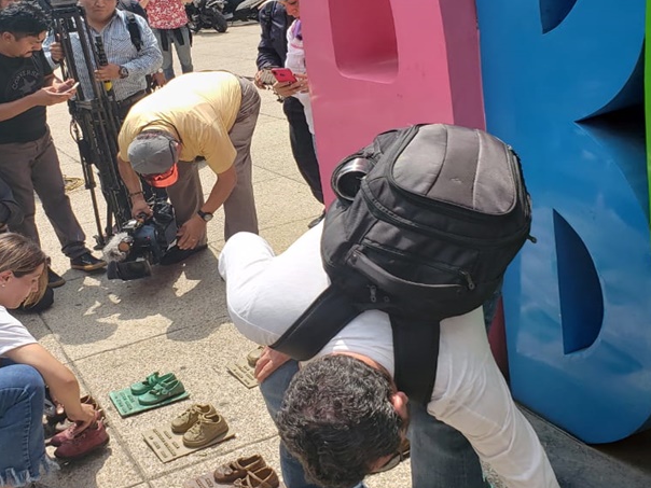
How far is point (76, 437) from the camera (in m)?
3.148
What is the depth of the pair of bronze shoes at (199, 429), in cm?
318.0
